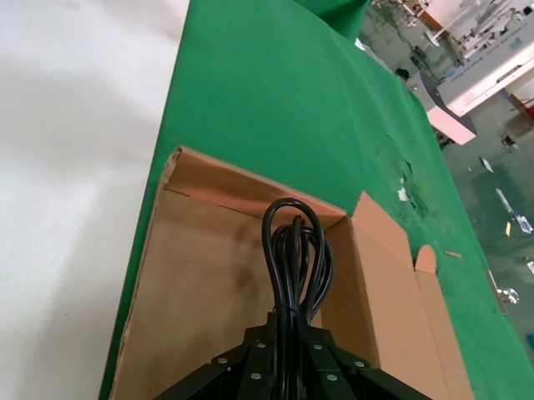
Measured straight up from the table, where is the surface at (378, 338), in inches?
1.8in
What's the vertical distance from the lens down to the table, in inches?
9.1in
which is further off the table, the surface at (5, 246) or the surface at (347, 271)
the surface at (347, 271)
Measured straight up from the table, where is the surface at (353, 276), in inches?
1.5in
